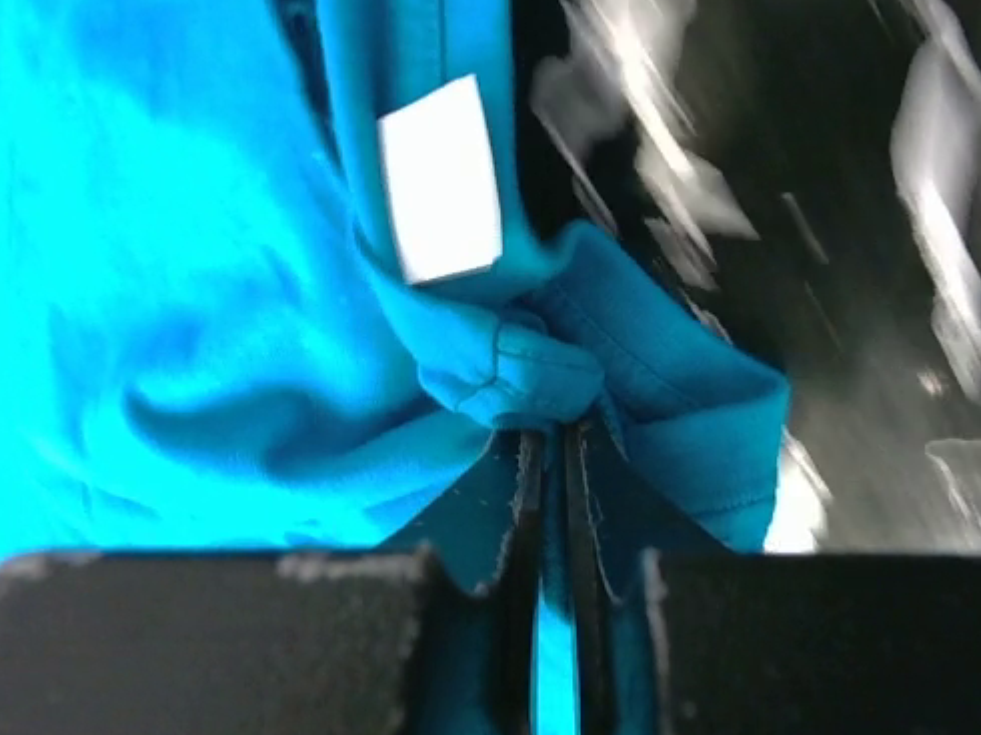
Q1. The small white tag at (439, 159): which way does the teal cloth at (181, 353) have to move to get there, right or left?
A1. right

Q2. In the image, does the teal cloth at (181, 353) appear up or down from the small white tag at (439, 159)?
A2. down

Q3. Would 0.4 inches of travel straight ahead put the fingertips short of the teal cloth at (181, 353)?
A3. yes

